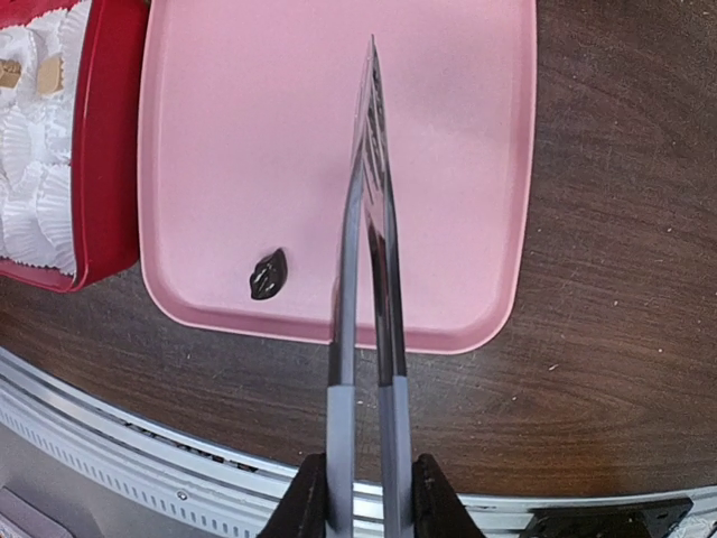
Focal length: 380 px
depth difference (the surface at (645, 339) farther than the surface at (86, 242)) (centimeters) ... 3.8
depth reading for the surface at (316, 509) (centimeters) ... 6.2
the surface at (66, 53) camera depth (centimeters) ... 17.2
